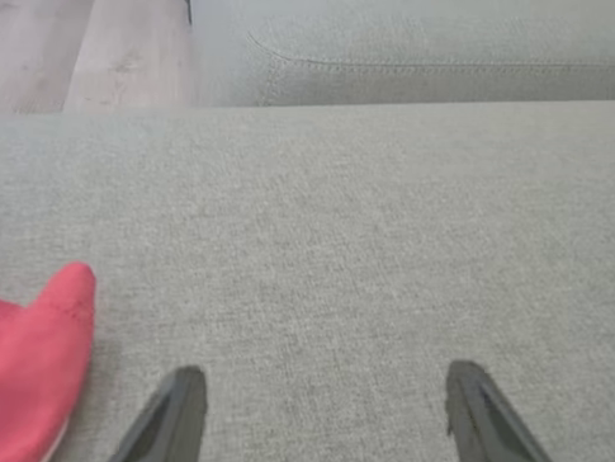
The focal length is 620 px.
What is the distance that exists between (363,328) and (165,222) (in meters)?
0.09

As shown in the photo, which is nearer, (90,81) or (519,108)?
(519,108)

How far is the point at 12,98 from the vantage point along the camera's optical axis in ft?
4.29

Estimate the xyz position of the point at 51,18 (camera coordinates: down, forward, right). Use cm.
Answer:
(-56.1, 176.1, -68.3)

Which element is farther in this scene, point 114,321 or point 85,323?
point 114,321

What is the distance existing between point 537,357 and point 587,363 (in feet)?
0.05

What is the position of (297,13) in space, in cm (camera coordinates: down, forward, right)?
(-20.4, 62.6, -0.9)

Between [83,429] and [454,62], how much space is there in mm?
512

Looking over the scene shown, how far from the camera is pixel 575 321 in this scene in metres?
0.20

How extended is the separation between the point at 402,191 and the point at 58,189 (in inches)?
5.65

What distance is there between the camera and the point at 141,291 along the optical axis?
206 millimetres

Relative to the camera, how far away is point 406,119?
340 mm

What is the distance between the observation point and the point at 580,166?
0.30 meters

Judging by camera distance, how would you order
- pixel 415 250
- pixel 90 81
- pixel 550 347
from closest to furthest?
pixel 550 347 → pixel 415 250 → pixel 90 81

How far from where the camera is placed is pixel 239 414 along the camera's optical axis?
0.16 meters

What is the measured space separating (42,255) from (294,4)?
485 mm

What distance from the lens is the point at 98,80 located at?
1416mm

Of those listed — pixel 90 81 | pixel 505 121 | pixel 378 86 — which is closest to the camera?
pixel 505 121

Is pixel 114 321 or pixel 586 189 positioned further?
pixel 586 189

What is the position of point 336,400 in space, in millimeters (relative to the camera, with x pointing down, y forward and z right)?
(47, 169, 8)

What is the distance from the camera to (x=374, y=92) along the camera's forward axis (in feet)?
1.88

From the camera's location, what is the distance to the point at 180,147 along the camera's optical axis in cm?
30.3

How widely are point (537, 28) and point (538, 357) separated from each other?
522 mm
